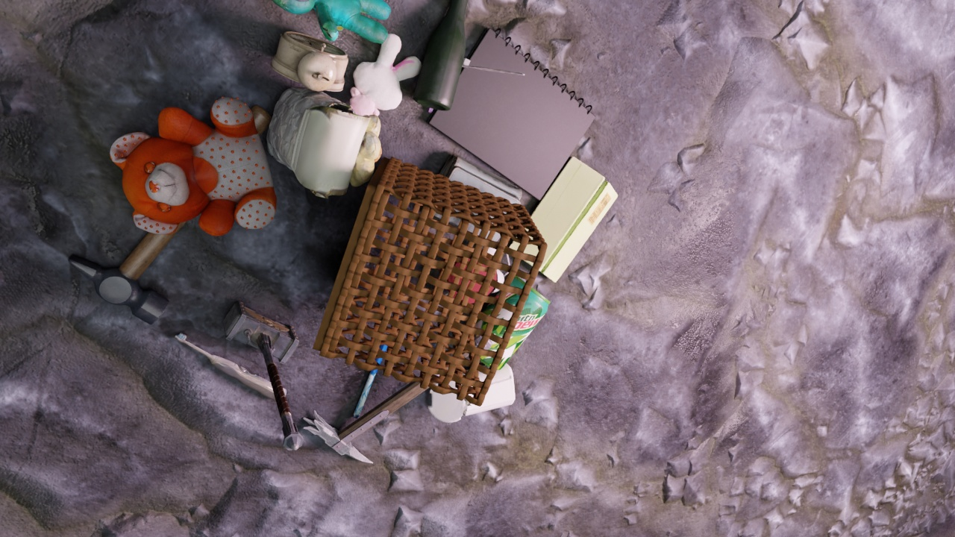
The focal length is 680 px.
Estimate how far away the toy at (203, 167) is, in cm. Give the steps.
Edge pixels: (110, 157), (267, 158)
Physical span parallel to the image plane ~ 19.1 cm
Span in the image = sqrt((267 - 110)**2 + (158 - 157)**2) = 157 px
Depth = focal length * physical span / span in the image = 680 * 19.1 / 157 = 82.7 cm
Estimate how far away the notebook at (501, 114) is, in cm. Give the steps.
Edge pixels: (462, 71), (576, 149)
Physical span parallel to the image plane ~ 21.0 cm
Span in the image = sqrt((576 - 462)**2 + (149 - 71)**2) = 138 px
Depth = focal length * physical span / span in the image = 680 * 21.0 / 138 = 103.5 cm
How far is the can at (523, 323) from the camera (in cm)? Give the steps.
Edge pixels: (523, 279), (487, 367)
Physical span parallel to the image plane ~ 15.8 cm
Span in the image = sqrt((523 - 487)**2 + (367 - 279)**2) = 95 px
Depth = focal length * physical span / span in the image = 680 * 15.8 / 95 = 113.1 cm
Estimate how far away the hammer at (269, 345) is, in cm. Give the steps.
Edge pixels: (230, 308), (302, 442)
Physical span parallel to the image plane ~ 19.4 cm
Span in the image = sqrt((302 - 230)**2 + (442 - 308)**2) = 152 px
Depth = focal length * physical span / span in the image = 680 * 19.4 / 152 = 86.8 cm
